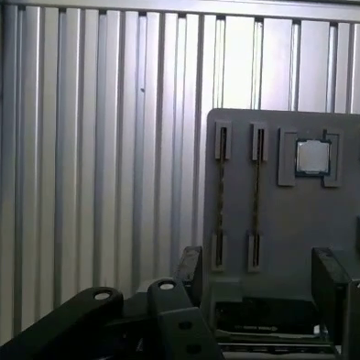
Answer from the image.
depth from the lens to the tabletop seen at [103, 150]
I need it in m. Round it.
0.37

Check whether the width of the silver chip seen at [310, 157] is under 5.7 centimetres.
Yes

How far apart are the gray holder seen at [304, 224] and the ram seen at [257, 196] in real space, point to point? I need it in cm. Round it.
6

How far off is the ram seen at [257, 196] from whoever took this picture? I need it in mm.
365

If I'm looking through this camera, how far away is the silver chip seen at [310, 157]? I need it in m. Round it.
0.36

